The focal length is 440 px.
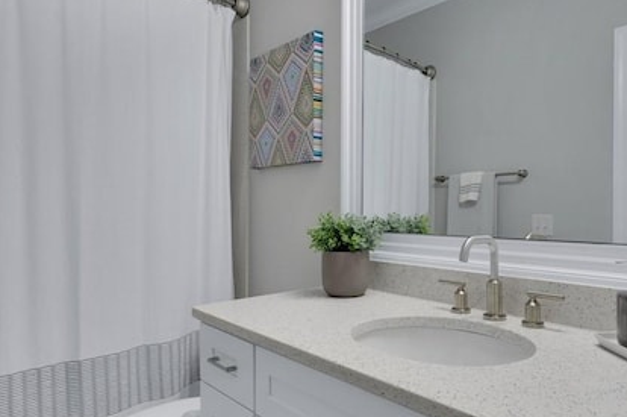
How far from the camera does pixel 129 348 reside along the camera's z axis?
5.75 feet

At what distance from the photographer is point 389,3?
4.71 ft

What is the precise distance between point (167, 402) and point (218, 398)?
738 mm

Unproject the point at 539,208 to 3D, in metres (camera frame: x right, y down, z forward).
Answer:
(0.57, 0.00, 1.05)

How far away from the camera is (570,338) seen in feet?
2.73

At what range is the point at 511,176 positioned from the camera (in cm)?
111

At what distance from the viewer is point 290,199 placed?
5.95 ft

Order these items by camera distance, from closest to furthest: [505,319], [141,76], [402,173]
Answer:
1. [505,319]
2. [402,173]
3. [141,76]

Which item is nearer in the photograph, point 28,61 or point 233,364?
point 233,364

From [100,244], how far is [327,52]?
1076mm

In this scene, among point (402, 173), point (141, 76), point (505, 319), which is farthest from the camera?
point (141, 76)

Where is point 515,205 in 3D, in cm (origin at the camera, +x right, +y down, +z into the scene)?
(53, -1, 110)

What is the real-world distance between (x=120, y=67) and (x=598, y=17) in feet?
5.27

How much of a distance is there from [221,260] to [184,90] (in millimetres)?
723

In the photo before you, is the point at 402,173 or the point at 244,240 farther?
the point at 244,240

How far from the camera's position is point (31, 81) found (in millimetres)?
1644

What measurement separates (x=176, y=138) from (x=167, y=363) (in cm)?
90

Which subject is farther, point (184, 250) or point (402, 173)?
point (184, 250)

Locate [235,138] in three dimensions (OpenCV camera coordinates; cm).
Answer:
(-35, -33, 218)

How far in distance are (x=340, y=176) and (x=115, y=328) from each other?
0.99 m

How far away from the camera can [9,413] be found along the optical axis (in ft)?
5.06

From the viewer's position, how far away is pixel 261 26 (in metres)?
2.00

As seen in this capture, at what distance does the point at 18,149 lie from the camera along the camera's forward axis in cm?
161
